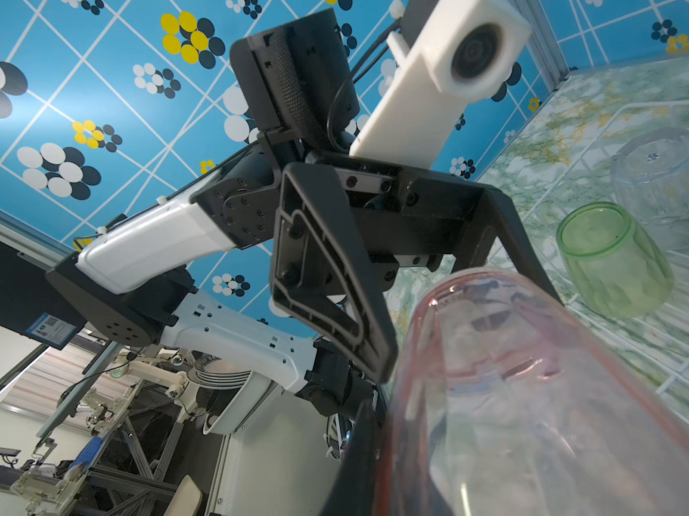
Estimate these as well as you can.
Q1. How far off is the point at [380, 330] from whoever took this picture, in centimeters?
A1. 8.8 cm

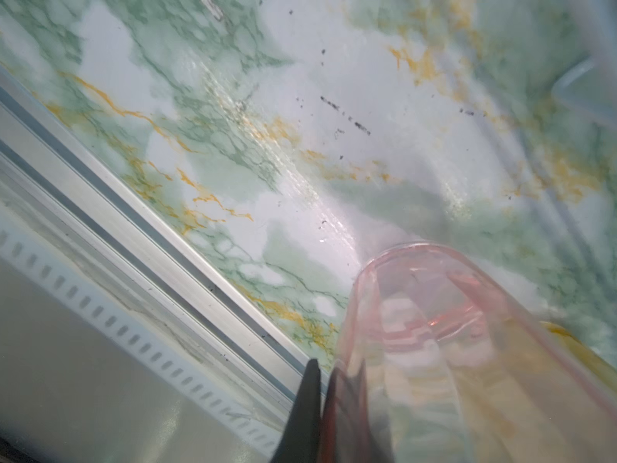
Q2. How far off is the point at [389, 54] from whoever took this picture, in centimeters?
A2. 10.4 cm

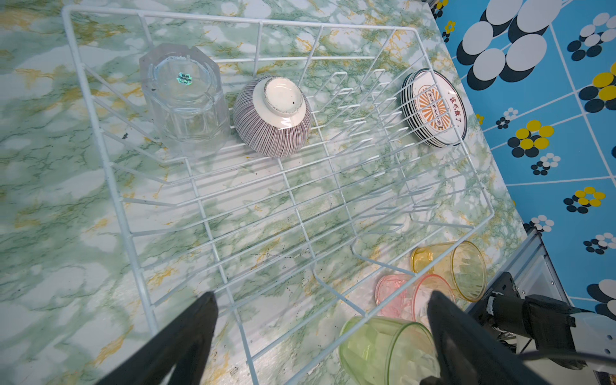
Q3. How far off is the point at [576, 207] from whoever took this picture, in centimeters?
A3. 54.6 cm

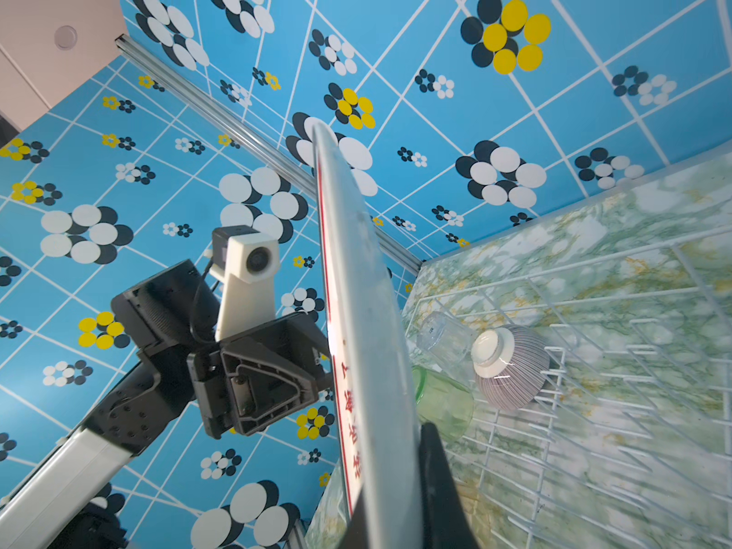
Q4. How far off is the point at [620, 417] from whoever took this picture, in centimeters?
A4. 29.0 cm

